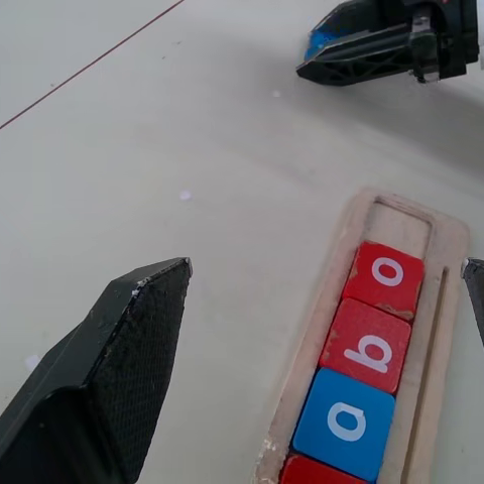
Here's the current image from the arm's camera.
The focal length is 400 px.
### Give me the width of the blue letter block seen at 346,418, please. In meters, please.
Approx. 0.030 meters.

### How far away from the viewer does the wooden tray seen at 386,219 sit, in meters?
Approx. 0.200 meters.

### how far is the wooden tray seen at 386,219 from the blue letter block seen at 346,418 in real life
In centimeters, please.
Approx. 10.0 centimeters.

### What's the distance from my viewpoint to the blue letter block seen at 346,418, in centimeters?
Approx. 14.0 centimeters.

